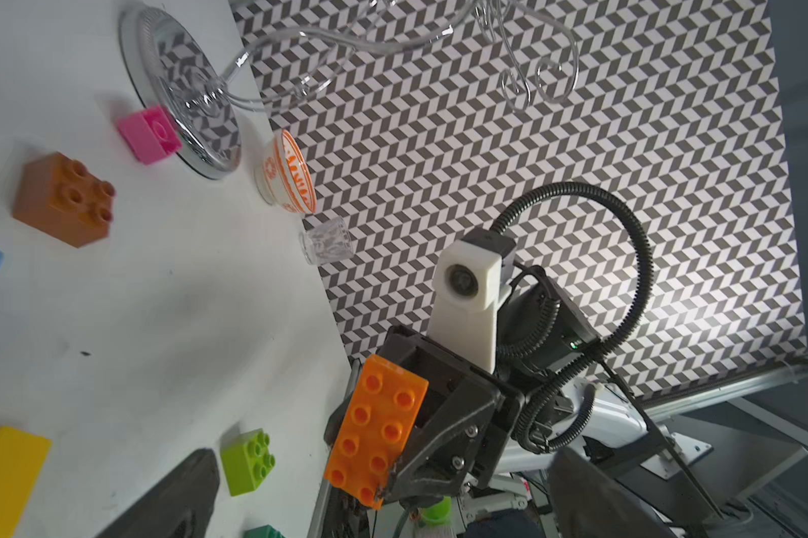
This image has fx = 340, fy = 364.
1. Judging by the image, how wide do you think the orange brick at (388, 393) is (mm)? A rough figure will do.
I'd estimate 29 mm.
